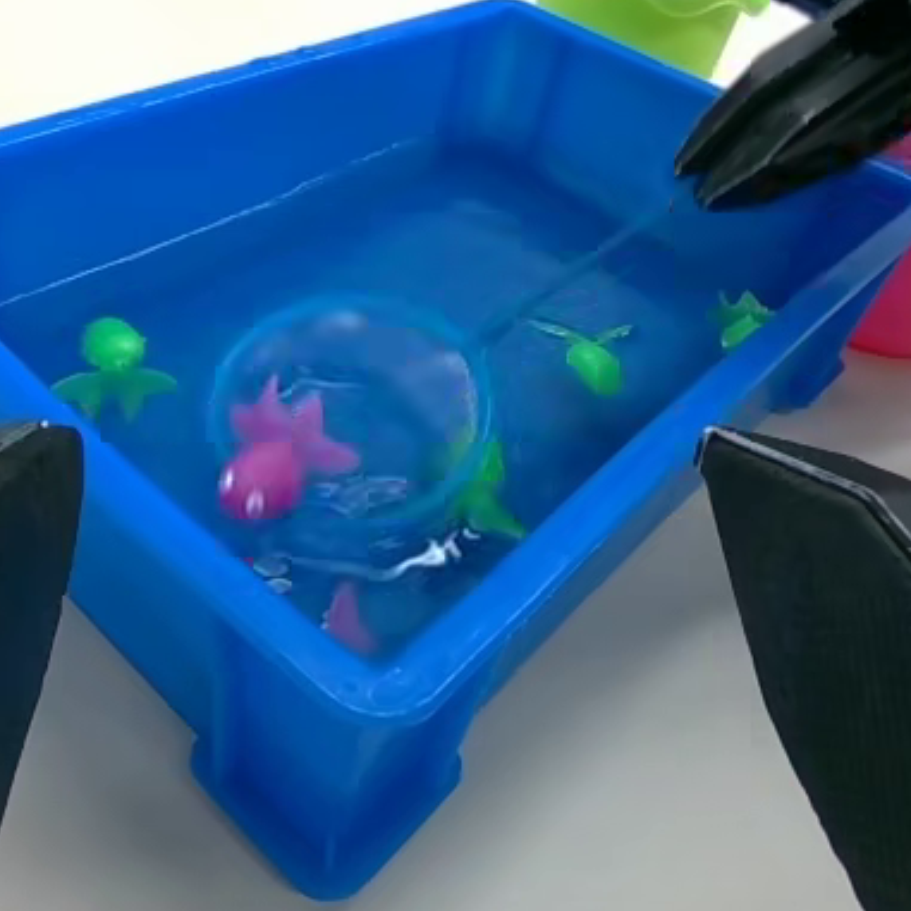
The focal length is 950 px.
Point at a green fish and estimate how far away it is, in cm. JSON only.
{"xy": [120, 378], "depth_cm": 26.1}
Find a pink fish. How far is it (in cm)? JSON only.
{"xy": [285, 445], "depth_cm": 23.9}
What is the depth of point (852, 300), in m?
0.286
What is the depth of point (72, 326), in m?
0.276
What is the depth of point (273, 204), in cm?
32.9
